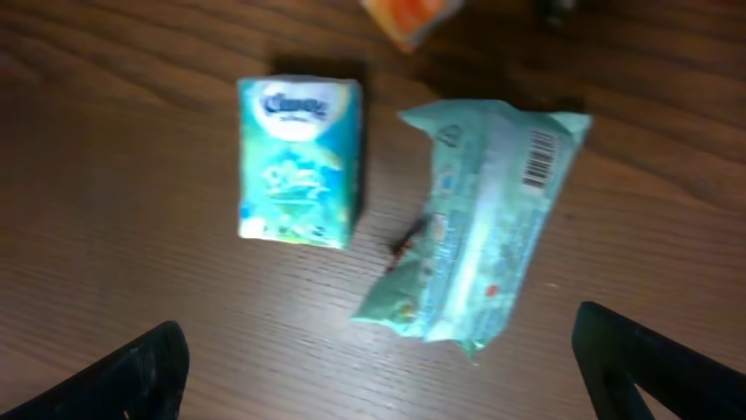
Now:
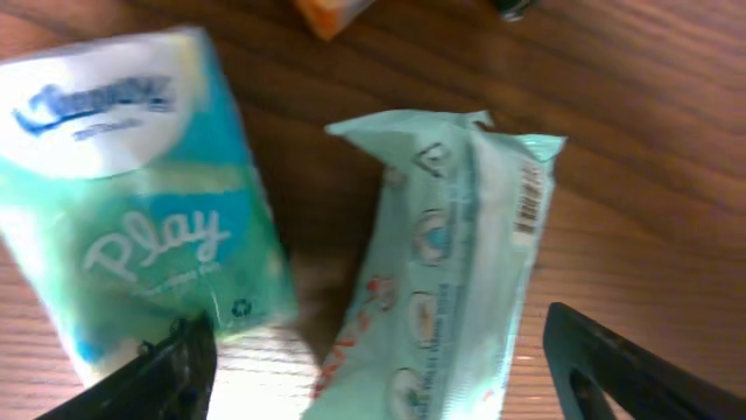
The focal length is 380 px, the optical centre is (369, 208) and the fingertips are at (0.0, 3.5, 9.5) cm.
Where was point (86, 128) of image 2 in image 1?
[286, 116]
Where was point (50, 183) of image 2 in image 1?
[265, 135]
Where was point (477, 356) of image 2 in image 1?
[479, 259]
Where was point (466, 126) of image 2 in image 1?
[488, 111]
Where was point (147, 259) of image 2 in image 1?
[286, 185]
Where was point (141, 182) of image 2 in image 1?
[298, 148]
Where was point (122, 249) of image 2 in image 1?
[278, 176]
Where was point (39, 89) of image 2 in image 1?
[276, 93]
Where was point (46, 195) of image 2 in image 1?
[261, 139]
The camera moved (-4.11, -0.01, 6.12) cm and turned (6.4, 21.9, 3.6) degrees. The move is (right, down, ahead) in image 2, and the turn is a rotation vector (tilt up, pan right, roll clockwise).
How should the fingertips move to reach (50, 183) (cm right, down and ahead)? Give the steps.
In image 1: (265, 135)
Lens distortion: small, but the parallax is too slight for a reliable depth
Estimated depth ~ 7.6 cm
Right of the camera = (x - centre x) * depth / focal length = (50 - 369) * 7.6 / 380 = -6.4 cm
Down from the camera = (y - centre y) * depth / focal length = (183 - 208) * 7.6 / 380 = -0.5 cm
Offset = (right, down, depth) - fingertips = (-6.4, -0.5, 7.6) - (0.0, 3.5, 9.5) = (-6.4, -4.0, -1.9) cm
Would the fingertips close on that exact spot? no
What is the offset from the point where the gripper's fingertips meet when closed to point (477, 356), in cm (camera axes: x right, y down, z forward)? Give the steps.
In image 1: (479, 259)
Lens distortion: small
Without the rotation = (479, 259) rotated by (-6.4, -21.9, -3.6) degrees = (336, 298)
Shift in x = 336 - 477 = -141 px
Pixels from centre = 336 - 369 = -33 px
Depth = (focal length * move right - pixels from centre * move ahead) / shift = (380 * (-4.11) - (-33) * 6.12) / (-141) = (-1561.8 - (-201.96)) / (-141) = -1359.84 / (-141) = 9.6 cm
Right of the camera = (x - centre x) * depth / focal length = (477 - 369) * 9.6 / 380 = 2.7 cm
Down from the camera = (y - centre y) * depth / focal length = (356 - 208) * 9.6 / 380 = 3.7 cm
Offset = (right, down, depth) - fingertips = (2.7, 3.7, 9.6) - (0.0, 3.5, 9.5) = (2.7, 0.2, 0.1) cm
Would the fingertips close on that exact spot? maybe
